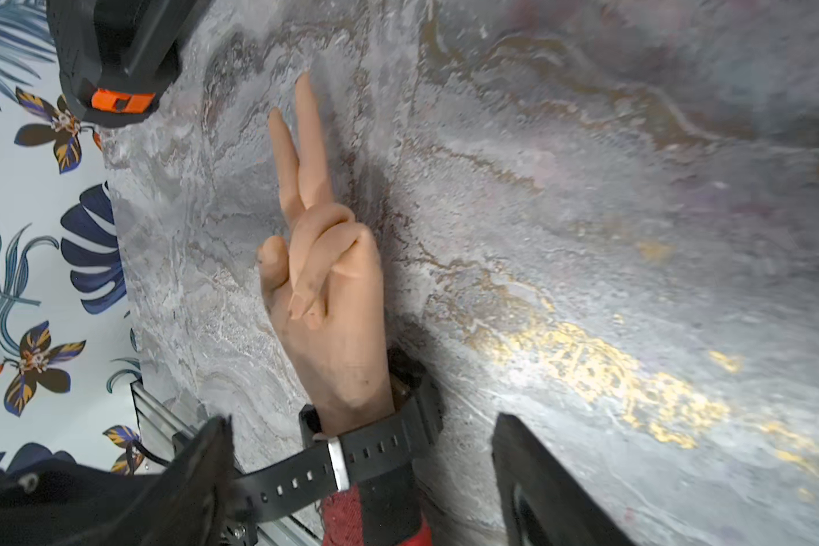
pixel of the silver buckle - (339, 465)
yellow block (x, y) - not found
